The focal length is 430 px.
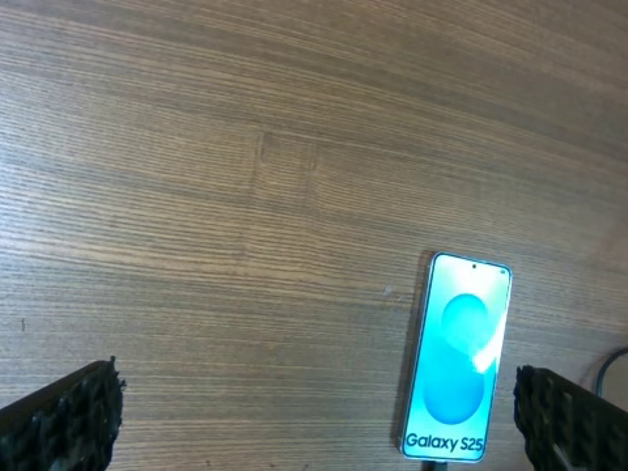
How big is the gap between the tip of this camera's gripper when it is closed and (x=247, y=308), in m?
0.18

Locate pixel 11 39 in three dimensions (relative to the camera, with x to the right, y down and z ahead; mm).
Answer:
(-169, -109, 239)

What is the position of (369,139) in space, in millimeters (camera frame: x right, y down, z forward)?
(39, -68, 299)

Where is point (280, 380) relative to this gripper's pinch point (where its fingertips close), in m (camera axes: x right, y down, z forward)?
(-0.023, 0.059, 0.179)

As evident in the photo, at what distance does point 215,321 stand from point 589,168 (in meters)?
0.33

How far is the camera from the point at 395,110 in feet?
1.00

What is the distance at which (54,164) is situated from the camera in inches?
9.55

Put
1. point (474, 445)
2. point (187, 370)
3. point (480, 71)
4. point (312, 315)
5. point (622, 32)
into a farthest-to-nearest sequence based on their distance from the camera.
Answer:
point (622, 32) → point (480, 71) → point (474, 445) → point (312, 315) → point (187, 370)

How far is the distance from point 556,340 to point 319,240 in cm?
21.9

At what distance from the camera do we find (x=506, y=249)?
32.9 cm

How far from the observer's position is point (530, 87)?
34.3 centimetres

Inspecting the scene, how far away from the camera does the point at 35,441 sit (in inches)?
2.79

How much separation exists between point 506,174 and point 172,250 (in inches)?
10.10

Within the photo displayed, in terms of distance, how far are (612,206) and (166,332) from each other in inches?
14.87

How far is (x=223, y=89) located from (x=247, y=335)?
15.7cm

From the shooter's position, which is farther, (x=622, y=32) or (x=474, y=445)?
(x=622, y=32)

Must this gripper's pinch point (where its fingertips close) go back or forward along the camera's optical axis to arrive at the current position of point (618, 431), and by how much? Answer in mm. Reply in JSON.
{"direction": "back", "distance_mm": 30}

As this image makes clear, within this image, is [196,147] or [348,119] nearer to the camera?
[196,147]

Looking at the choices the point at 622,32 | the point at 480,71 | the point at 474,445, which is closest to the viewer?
the point at 474,445

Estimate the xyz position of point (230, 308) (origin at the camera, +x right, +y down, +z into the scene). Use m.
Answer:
(-0.052, 0.045, 0.267)

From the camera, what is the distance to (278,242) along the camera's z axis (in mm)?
278

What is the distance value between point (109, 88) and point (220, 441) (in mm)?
223

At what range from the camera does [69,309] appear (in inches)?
9.51

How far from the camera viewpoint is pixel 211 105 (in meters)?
0.27

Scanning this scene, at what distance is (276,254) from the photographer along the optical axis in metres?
0.28

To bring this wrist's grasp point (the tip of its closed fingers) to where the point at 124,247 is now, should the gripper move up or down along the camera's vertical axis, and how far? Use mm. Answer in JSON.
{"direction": "up", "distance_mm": 27}

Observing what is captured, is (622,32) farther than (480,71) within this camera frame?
Yes
